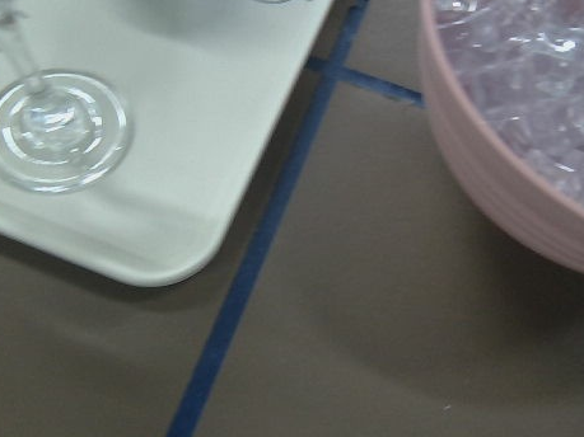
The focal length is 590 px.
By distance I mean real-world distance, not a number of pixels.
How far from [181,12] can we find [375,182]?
0.146 m

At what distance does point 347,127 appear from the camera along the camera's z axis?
308 mm

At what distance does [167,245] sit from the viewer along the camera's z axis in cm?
27.3

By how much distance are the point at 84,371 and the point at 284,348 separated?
84 mm

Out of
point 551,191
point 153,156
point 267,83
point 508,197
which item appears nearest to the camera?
point 551,191

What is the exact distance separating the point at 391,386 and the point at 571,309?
0.095m

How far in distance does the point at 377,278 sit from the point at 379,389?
5.0cm

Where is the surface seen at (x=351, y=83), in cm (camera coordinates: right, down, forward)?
(3.2, -7.4, 31.9)

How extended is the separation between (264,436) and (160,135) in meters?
0.151

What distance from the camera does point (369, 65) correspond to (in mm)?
325

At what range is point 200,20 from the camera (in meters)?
0.328

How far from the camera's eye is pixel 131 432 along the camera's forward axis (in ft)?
0.792

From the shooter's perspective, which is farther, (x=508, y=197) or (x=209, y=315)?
(x=209, y=315)

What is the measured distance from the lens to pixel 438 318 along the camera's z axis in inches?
10.58

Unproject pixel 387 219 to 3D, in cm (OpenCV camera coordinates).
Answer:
(4.7, 0.0, 28.8)

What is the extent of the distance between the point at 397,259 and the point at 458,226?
0.119 ft

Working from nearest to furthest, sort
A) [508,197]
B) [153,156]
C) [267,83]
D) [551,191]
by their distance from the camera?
[551,191], [508,197], [153,156], [267,83]

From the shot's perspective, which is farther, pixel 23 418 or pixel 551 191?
pixel 23 418

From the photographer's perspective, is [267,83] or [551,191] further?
[267,83]

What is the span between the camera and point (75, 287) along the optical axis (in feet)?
0.866

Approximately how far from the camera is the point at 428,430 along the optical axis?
249 millimetres

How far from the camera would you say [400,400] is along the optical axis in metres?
0.253

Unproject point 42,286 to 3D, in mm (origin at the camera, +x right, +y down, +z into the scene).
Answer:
(-109, 30, 263)
